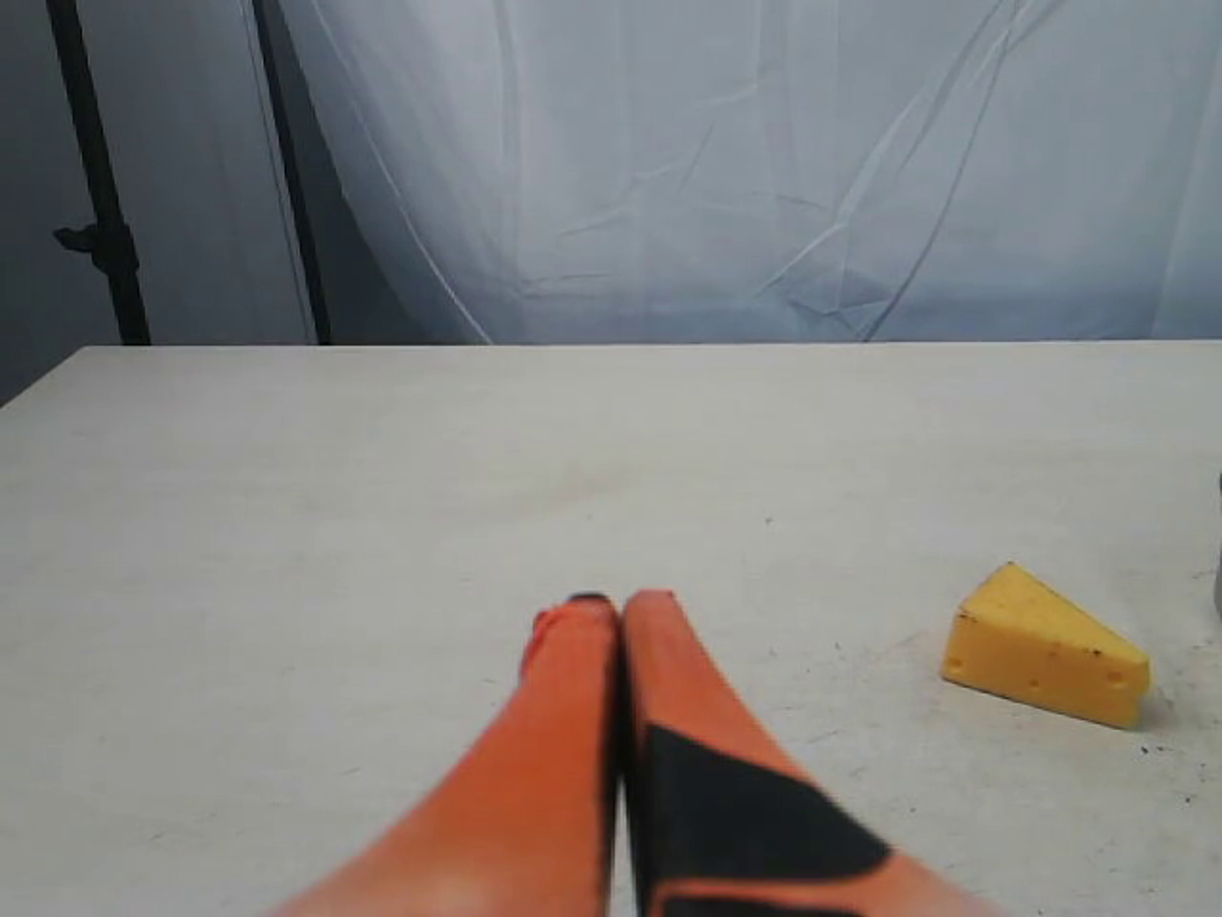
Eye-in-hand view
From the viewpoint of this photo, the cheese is 35.6 cm away.
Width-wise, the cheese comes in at 4.4 cm.
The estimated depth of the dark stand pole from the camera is 71.2 cm.
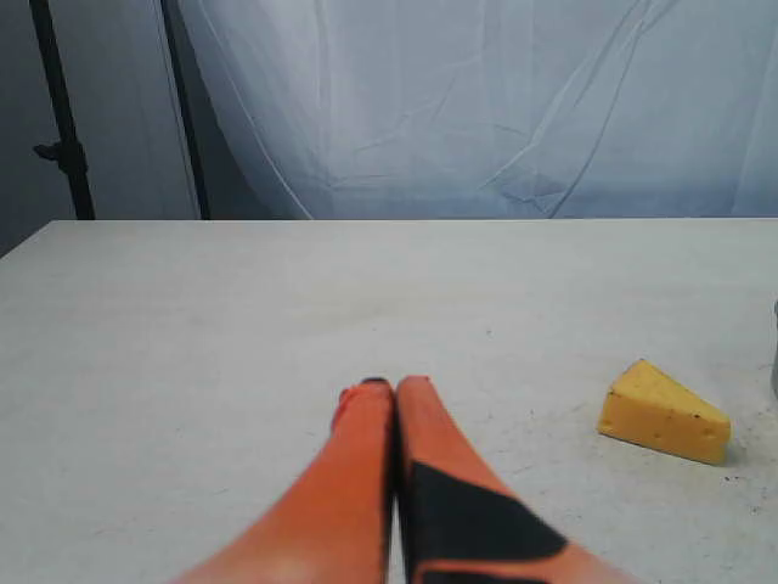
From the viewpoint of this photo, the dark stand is 70.9 cm away.
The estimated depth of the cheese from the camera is 35.6 cm.
